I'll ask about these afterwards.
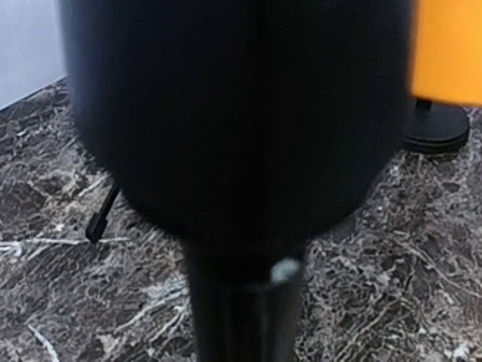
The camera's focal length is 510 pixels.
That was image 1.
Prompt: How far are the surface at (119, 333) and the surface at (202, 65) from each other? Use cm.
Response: Somewhere around 32.1 centimetres.

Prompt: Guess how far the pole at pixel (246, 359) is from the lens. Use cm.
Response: 5.3 centimetres from the camera.

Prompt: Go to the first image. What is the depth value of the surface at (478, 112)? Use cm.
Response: Depth: 53.4 centimetres.

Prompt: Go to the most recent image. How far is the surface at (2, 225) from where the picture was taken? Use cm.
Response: Around 40.2 centimetres.

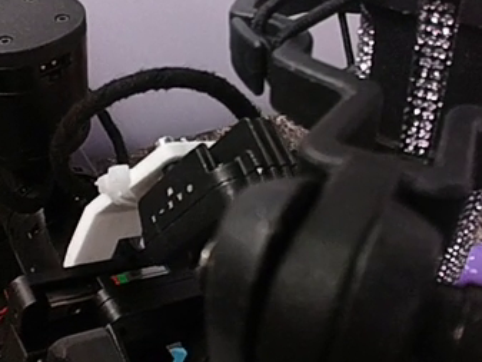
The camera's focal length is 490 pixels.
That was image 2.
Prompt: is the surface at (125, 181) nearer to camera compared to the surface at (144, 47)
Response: Yes.

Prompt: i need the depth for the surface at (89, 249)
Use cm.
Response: Looks like 17.2 centimetres.

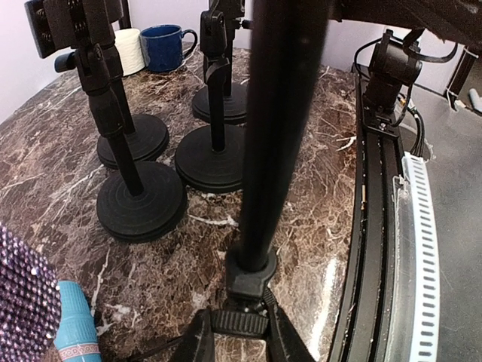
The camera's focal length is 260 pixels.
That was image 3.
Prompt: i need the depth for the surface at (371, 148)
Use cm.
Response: The depth is 36.5 centimetres.

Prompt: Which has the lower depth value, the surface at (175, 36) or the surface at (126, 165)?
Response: The surface at (126, 165) is nearer.

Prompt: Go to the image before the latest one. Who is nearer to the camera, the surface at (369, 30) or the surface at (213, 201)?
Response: The surface at (369, 30) is closer to the camera.

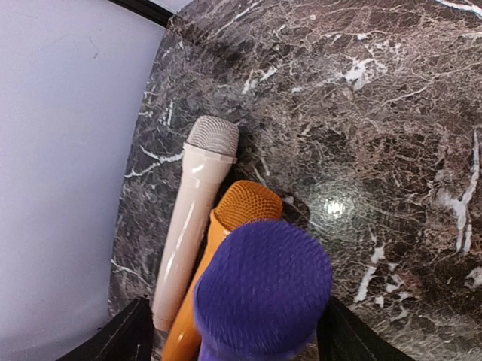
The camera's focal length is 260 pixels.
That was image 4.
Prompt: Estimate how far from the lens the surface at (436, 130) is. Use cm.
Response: That's 12.3 centimetres.

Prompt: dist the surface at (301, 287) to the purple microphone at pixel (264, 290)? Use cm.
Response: Estimated: 1.4 centimetres.

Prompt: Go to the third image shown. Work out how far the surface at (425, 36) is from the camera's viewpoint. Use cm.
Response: 45.3 centimetres.

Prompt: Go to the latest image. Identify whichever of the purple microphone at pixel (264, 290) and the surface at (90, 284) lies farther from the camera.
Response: It would be the surface at (90, 284).

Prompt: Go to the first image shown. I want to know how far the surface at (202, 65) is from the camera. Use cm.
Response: 3.6 centimetres from the camera.

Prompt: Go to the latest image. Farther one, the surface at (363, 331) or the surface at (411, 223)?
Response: The surface at (411, 223).

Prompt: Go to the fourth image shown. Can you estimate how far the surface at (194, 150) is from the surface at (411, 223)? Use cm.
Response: 17.1 centimetres or so.

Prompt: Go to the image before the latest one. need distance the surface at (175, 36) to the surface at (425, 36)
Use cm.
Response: Around 60.2 centimetres, point to point.

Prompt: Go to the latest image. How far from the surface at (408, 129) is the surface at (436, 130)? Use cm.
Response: That's roughly 1.9 centimetres.

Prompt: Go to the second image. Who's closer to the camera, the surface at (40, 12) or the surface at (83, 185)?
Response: The surface at (40, 12), I think.

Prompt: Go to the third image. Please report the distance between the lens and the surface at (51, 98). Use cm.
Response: About 45.5 centimetres.

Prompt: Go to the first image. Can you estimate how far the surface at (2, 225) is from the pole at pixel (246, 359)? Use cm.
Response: Looks like 40.6 centimetres.

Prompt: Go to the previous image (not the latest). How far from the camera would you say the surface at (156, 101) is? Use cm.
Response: Approximately 42.8 centimetres.

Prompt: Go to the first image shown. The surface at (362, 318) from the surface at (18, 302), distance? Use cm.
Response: Roughly 24.6 centimetres.

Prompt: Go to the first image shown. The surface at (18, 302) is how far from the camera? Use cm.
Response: Estimated at 34.1 centimetres.

